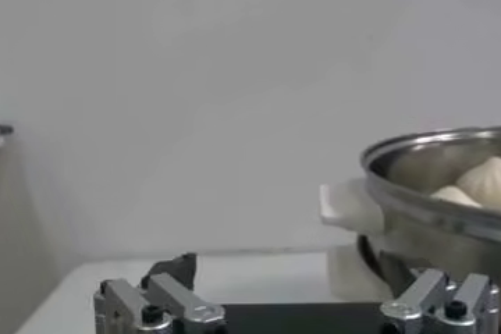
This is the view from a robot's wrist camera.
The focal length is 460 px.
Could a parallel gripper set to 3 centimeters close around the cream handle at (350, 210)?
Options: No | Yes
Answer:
No
